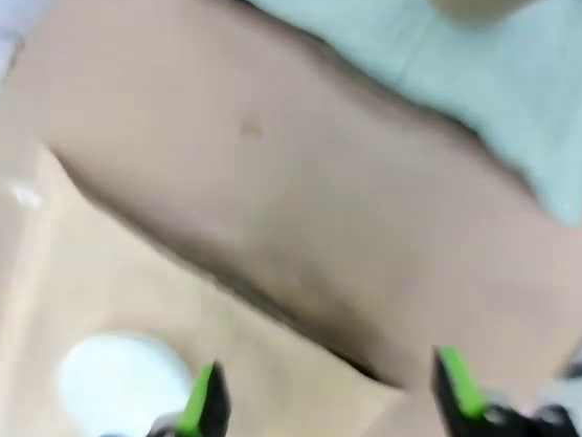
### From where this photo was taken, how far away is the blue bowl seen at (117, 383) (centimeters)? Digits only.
28.2

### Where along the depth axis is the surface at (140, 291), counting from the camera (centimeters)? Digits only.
28.3

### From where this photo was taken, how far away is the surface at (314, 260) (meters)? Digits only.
0.277

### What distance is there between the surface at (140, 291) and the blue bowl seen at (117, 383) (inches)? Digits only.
3.4

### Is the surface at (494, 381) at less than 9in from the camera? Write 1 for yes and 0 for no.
0

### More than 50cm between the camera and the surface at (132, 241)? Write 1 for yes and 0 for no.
0

